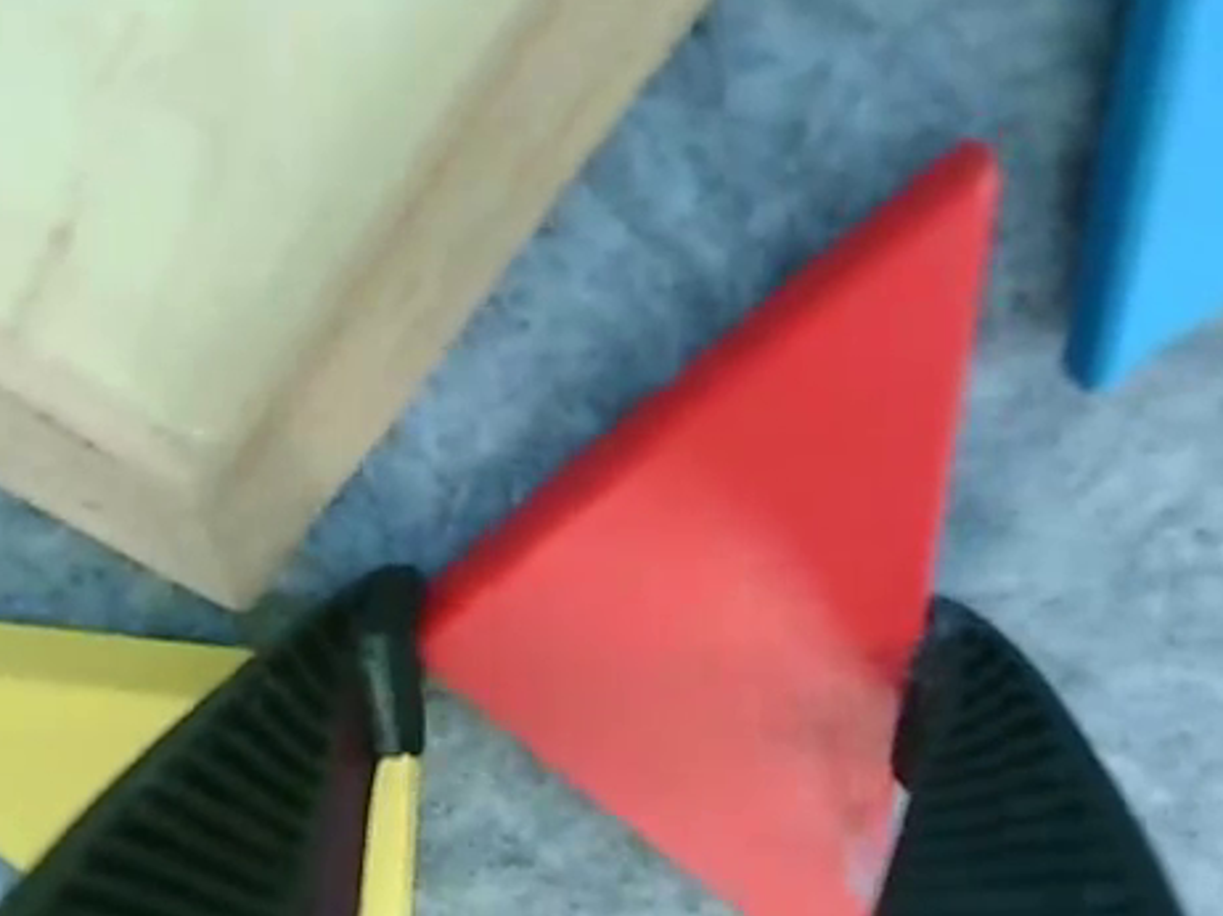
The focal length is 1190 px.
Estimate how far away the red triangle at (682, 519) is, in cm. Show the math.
True size ≈ 3.4 cm
Endpoints: (539, 494), (929, 563)
Apparent size = √((929 − 539)² + (563 − 494)²) = 396 px
Depth = focal length × true size ÷ apparent size = 1190 × 3.4 ÷ 396 = 10.2 cm
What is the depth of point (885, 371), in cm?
9.1
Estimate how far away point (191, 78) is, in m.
0.093
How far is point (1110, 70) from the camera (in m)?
0.090
